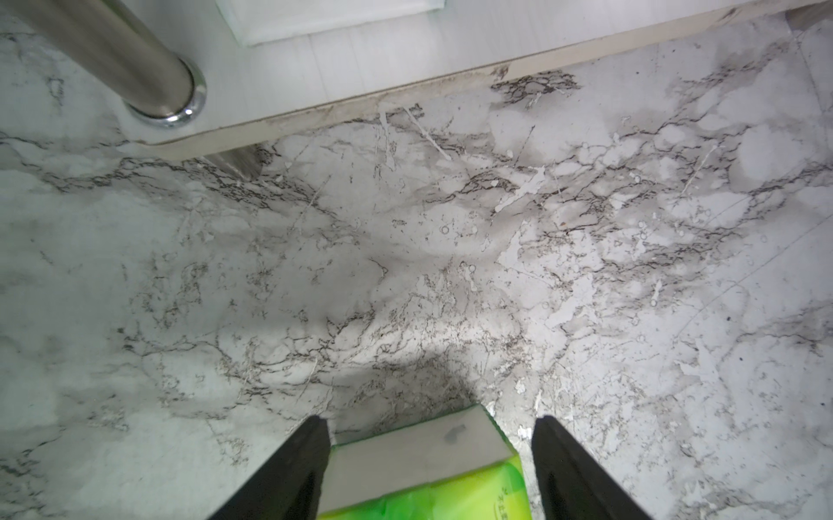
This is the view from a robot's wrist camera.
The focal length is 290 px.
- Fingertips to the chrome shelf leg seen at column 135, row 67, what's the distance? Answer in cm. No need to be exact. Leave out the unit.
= 15
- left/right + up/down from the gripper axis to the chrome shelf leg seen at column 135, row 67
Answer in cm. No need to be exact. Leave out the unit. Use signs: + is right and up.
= -10, 10
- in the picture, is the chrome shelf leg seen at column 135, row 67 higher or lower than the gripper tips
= higher
